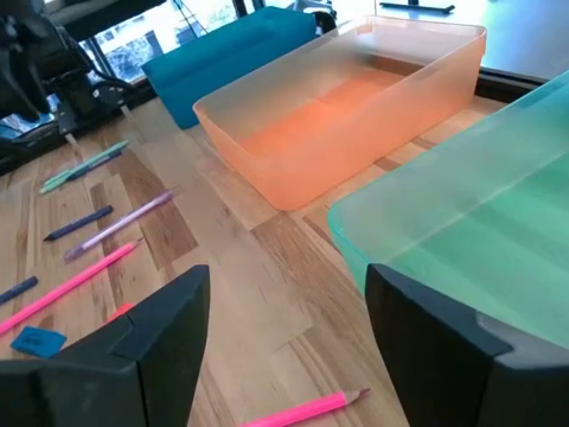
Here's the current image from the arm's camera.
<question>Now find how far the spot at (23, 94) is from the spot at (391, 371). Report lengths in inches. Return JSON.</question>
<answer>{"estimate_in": 17.8}</answer>
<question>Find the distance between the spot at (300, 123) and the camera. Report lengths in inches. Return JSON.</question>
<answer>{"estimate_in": 18.6}</answer>
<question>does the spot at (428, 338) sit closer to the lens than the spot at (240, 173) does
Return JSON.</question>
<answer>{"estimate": true}</answer>
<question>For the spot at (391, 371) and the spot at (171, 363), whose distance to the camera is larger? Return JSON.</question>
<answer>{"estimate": "spot at (391, 371)"}</answer>
